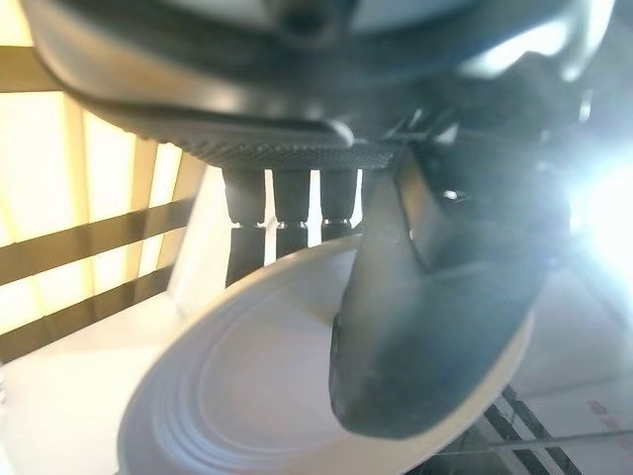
pixel [481, 339] further than 4 cm from cam
Answer yes or no.
Yes.
depth of pixel [310, 370]
Use centimetres.
Depth: 12.8 cm.
Is pixel [396, 286] or is pixel [306, 258] the farther one from the camera?
Pixel [306, 258] is the farther one.
